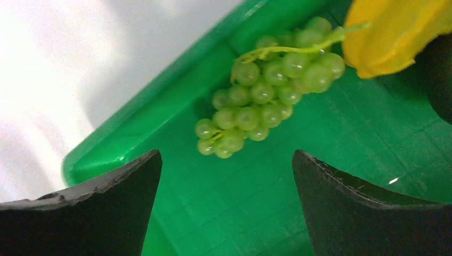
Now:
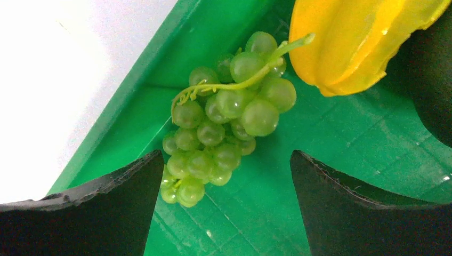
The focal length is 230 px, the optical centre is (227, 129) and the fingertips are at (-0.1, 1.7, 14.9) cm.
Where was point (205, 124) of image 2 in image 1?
[260, 84]
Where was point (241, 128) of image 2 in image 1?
[290, 92]
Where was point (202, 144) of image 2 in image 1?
[251, 101]
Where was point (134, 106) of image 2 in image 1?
[203, 61]
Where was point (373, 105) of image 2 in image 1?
[391, 93]
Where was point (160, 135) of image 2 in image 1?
[203, 96]
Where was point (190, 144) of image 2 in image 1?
[241, 99]
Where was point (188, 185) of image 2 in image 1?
[232, 136]
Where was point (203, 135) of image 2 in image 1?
[257, 92]
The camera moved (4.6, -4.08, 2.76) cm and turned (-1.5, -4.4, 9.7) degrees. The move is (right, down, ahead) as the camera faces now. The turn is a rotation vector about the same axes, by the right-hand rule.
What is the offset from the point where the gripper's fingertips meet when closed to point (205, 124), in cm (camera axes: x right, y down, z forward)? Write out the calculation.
Same point in image 1: (260, 84)
Lens distortion: small
With the camera's turn undone = (260, 84) rotated by (1.5, 4.4, -9.7) degrees = (270, 71)
Shift in x = 270 - 205 = 65 px
Pixels from centre = 270 - 227 = 43 px
Depth = (focal length * move right - pixels from centre * move ahead) / shift = (230 * 4.6 - 43 * 2.76) / 65 = (1058 - 118.68) / 65 = 939.32 / 65 = 14.5 cm
Right of the camera = (x - centre x) * depth / focal length = (205 - 227) * 14.5 / 230 = -1.4 cm
Down from the camera = (y - centre y) * depth / focal length = (124 - 129) * 14.5 / 230 = -0.3 cm
From the fingertips = (right, down, depth) - fingertips = (-1.4, -0.3, 14.5) - (-0.1, 1.7, 14.9) = (-1.3, -2.0, -0.4) cm
Between the fingers? maybe
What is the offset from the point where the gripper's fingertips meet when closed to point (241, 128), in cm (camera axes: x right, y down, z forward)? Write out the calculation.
Same point in image 1: (290, 92)
Lens distortion: small
With the camera's turn undone = (290, 92) rotated by (1.5, 4.4, -9.7) degrees = (302, 73)
Shift in x = 302 - 241 = 61 px
Pixels from centre = 302 - 227 = 75 px
Depth = (focal length * move right - pixels from centre * move ahead) / shift = (230 * 4.6 - 75 * 2.76) / 61 = (1058 - 207) / 61 = 851 / 61 = 14.0 cm
Right of the camera = (x - centre x) * depth / focal length = (241 - 227) * 14.0 / 230 = 0.9 cm
Down from the camera = (y - centre y) * depth / focal length = (128 - 129) * 14.0 / 230 = -0.1 cm
From the fingertips = (right, down, depth) - fingertips = (0.9, -0.1, 14.0) - (-0.1, 1.7, 14.9) = (1.0, -1.8, -0.9) cm
Between the fingers? no
